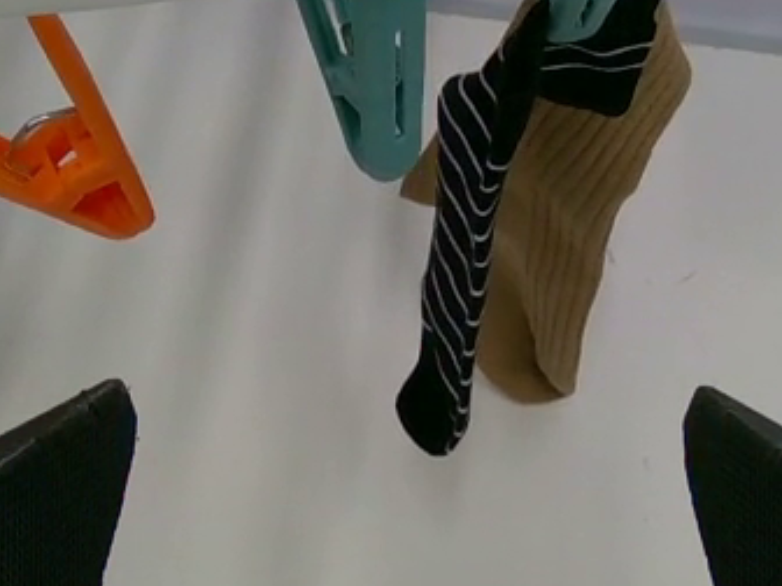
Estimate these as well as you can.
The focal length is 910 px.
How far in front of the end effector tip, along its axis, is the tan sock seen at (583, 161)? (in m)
0.140 m ahead.

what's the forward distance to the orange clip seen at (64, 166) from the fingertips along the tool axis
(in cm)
The orange clip seen at (64, 166): 3.6 cm.

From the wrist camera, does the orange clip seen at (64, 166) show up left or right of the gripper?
Left.

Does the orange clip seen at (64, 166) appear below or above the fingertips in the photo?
In the photo, the orange clip seen at (64, 166) is above the fingertips.

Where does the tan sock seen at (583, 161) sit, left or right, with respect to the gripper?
It's right for the tan sock seen at (583, 161).

